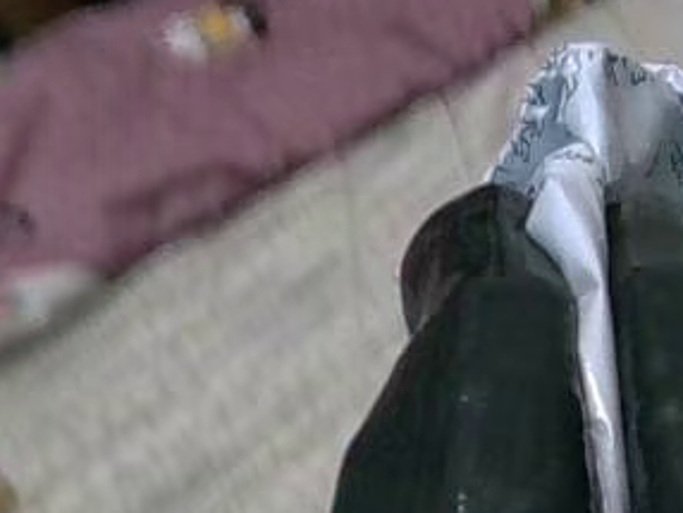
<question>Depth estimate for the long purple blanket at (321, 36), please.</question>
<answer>93.3 centimeters</answer>
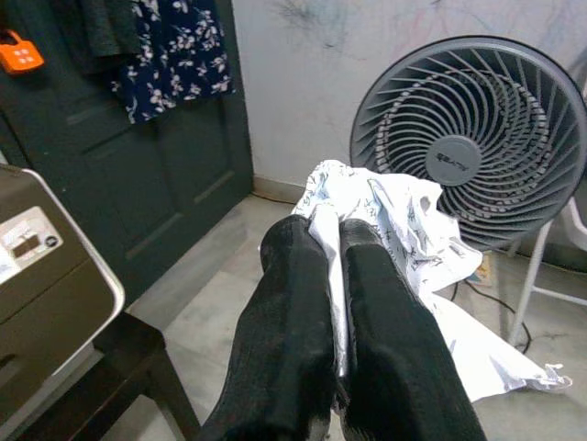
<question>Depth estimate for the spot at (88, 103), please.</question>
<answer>90.5 centimeters</answer>
